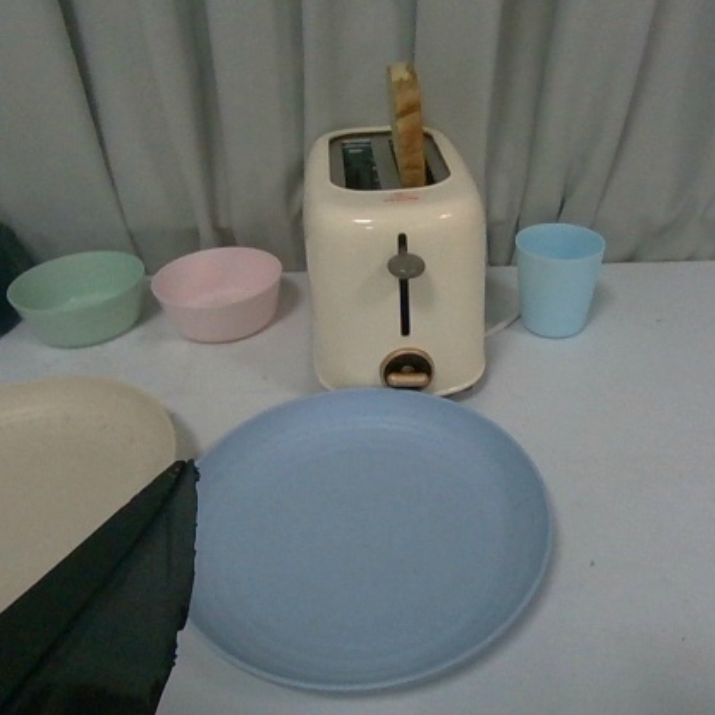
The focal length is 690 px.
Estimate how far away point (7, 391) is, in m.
0.535
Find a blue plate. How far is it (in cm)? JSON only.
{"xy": [372, 538], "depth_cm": 41.8}
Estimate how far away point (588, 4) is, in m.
0.568
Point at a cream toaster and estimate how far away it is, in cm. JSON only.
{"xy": [396, 255], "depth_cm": 45.9}
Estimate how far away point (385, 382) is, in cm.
51.2
